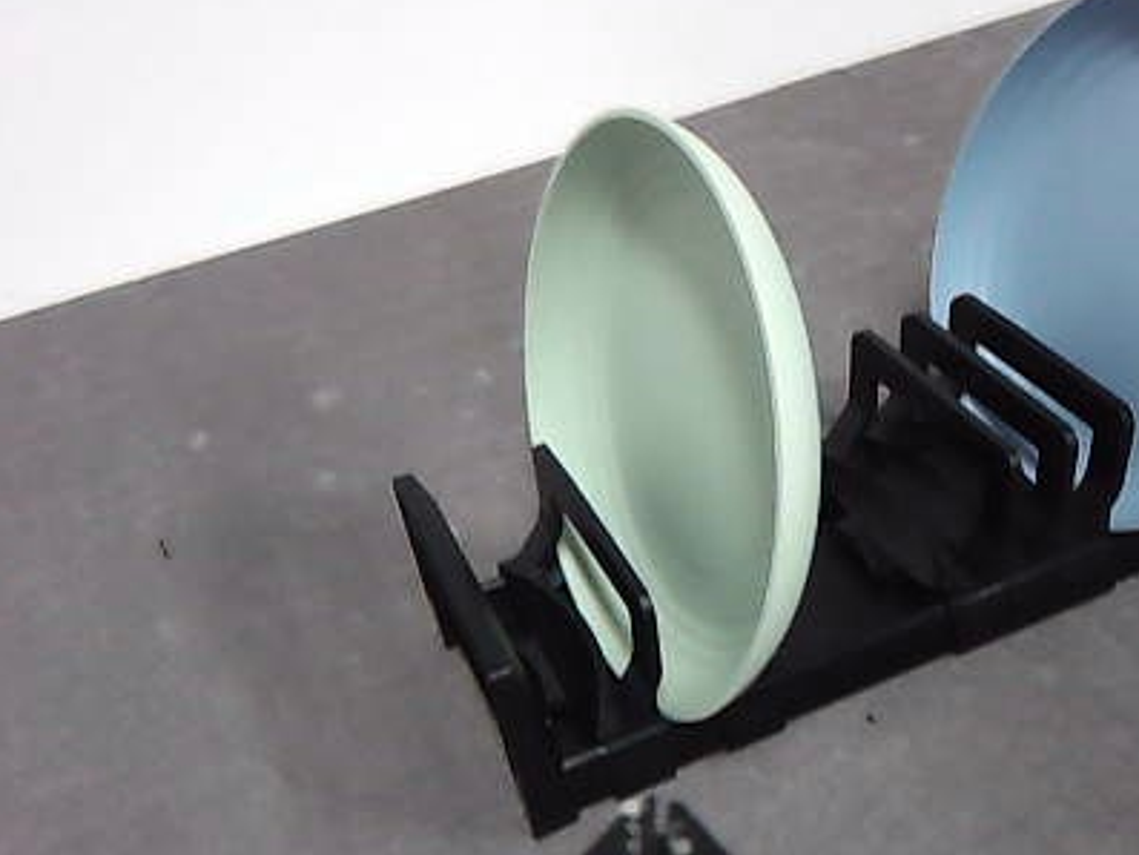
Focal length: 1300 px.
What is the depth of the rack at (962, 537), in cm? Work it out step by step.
Actual span ≈ 12.4 cm
Edge pixels: (923, 317), (1022, 623)
Apparent span = √((1022 − 923)² + (623 − 317)²) = 322 px
Depth = focal length × actual span / apparent span = 1300 × 12.4 / 322 = 50.1 cm
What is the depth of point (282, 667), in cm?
51.4
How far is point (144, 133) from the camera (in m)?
0.74
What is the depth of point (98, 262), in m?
0.77
